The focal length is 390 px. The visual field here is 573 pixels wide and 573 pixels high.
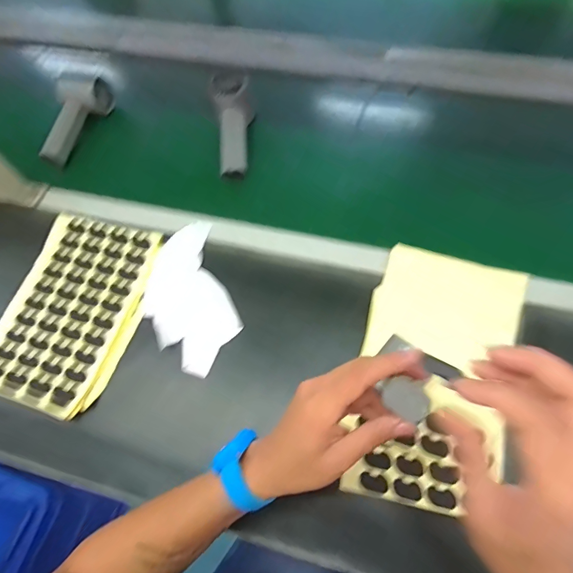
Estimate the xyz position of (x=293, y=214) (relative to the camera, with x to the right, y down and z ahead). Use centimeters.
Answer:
(1.5, -13.4, 74.3)

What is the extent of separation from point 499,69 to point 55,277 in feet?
2.388

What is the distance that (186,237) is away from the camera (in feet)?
1.678

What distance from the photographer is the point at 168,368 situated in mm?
449

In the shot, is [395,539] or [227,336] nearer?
[395,539]

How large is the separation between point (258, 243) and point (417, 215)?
41.9 centimetres

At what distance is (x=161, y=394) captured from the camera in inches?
17.47

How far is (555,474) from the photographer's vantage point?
0.566 feet

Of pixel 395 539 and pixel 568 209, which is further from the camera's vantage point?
pixel 568 209

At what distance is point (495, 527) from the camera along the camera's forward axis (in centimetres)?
18.4

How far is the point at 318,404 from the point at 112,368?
1.004ft

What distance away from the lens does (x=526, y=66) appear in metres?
0.619

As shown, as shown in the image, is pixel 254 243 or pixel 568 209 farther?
pixel 568 209

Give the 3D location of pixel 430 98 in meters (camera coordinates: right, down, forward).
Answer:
(0.244, -0.316, 0.661)

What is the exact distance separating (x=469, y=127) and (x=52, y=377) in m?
0.738

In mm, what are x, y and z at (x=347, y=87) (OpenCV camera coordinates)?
(99, -315, 638)

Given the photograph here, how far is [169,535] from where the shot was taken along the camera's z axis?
0.305 metres

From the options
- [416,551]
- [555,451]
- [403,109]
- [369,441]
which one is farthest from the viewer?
[403,109]

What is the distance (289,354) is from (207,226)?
0.199 meters

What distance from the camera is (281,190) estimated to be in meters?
0.710

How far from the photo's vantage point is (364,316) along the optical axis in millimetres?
449

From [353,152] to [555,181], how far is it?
1.249 feet

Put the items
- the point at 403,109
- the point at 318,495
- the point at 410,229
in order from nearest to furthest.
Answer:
the point at 318,495 → the point at 403,109 → the point at 410,229
